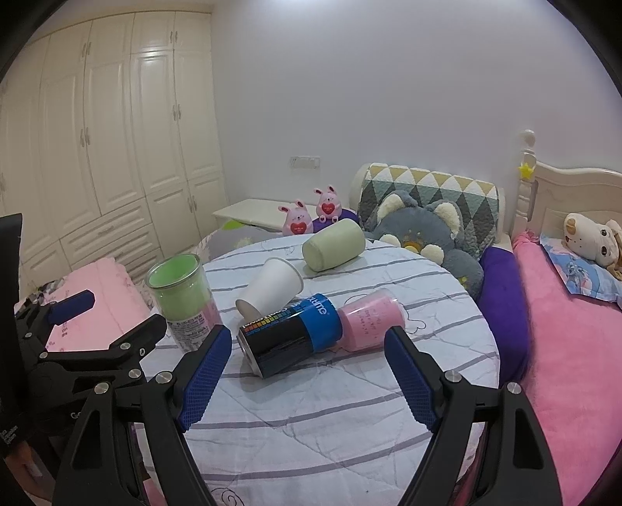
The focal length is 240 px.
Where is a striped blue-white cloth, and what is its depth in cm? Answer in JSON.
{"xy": [329, 431], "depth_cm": 18.9}
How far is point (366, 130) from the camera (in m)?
1.126
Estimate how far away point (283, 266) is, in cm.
34.5
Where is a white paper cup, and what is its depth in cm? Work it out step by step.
Pixel: (277, 283)
Edges: (241, 314), (294, 266)
Size in pixels = √((294 − 241)² + (314 − 266)²) = 72 px
Physical size ≈ 10.2 cm
Distance from the camera = focal length × physical size ÷ size in pixels = 240 × 10.2 ÷ 72 = 34.0 cm
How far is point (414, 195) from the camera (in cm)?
95.1
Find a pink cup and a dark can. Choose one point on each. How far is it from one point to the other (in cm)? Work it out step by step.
Pink cup: pixel (366, 318), depth ≈ 25.7 cm
Dark can: pixel (275, 341), depth ≈ 23.9 cm
Offset in the image plane ≈ 10.0 cm
Depth offset = 25.7 − 23.9 = 1.8 cm
Distance = √(offset in the image plane² + depth offset²) = √(10.0² + 1.8²) = 10.2 cm
